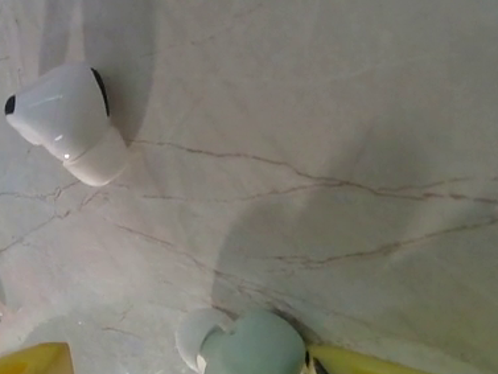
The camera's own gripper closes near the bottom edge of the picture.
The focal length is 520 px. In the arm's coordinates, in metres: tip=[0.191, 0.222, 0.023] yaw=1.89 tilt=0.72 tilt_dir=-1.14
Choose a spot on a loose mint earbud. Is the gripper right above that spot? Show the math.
Loose mint earbud: pixel (255, 364)
Where the gripper would land: (204, 353)
Error right in the picture ≈ 0.012 m
Error up in the picture ≈ 0.008 m (measured in the arm's xy plane; from this camera angle, the point appears below the landing spot)
Picture right, in the arm's axes = (cos(yaw), sin(yaw)) = (cos(1.89), sin(1.89)) = (-0.314, 0.949)
Picture up, in the arm's axes = (-sin(yaw), cos(yaw)) = (-0.949, -0.314)
Move = error right × picture right + error up × picture up = 0.012 × (-0.314, 0.949) + 0.008 × (-0.949, -0.314) = (-0.011, 0.009) m
Goal = tip + move = (0.191, 0.222) + (-0.011, 0.009) = (0.180, 0.231) m
Length of the move = √((-0.011)² + 0.009²) = 0.014 m
Lined up (within 0.02 m)? 0.014 < 0.02, so yes
